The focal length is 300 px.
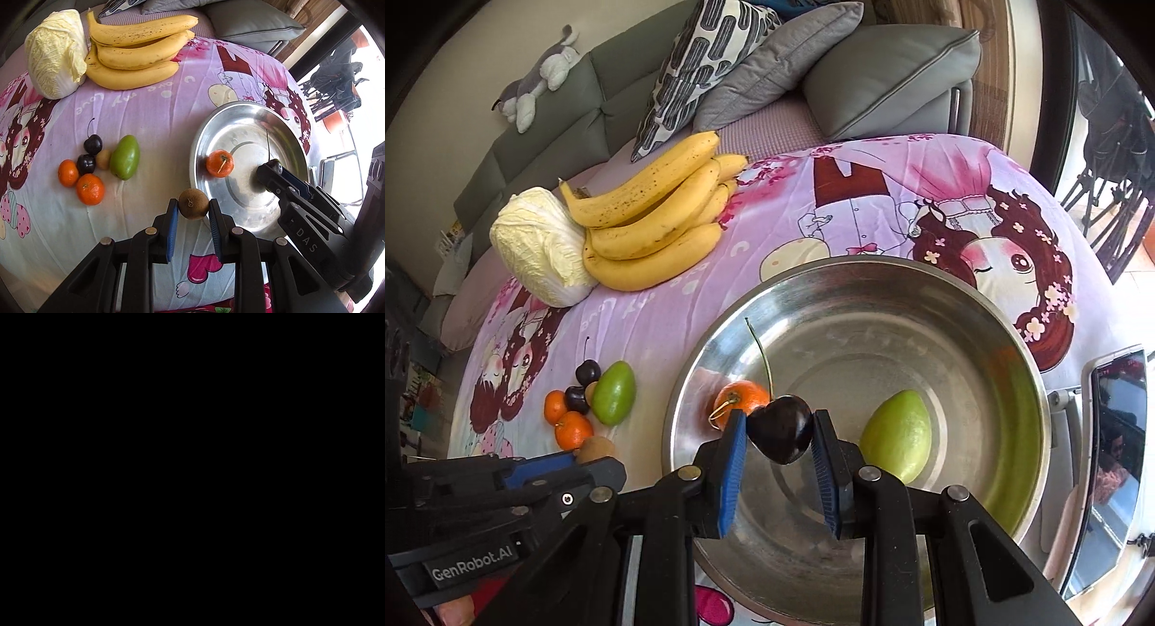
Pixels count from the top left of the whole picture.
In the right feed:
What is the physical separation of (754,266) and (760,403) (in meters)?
0.131

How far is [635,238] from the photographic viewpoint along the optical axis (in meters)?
0.260

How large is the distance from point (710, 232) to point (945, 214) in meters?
0.238

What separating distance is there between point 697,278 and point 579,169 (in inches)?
44.36

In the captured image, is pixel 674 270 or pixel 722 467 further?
pixel 674 270

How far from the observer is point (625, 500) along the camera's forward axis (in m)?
0.070

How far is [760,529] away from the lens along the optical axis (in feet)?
0.523

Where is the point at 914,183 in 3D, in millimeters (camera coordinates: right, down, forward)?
(151, -169, 263)

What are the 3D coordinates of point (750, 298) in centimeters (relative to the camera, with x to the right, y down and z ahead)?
(-1.8, -2.9, 20.6)

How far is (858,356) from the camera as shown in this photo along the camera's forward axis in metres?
0.199

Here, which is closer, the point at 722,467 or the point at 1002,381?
the point at 722,467

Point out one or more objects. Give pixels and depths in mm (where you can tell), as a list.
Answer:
- dark cherry (782, 429): 111 mm
- green mango (900, 440): 134 mm
- stand (1111, 448)
- bowl (866, 275): 196 mm
- tangerine (744, 398): 174 mm

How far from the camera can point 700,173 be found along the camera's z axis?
26.2cm

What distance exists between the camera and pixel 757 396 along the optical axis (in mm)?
177

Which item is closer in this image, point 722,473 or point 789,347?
point 722,473

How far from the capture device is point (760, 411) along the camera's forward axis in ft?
0.385

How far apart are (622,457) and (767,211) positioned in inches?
11.14

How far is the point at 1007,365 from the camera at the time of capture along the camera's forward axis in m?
0.143
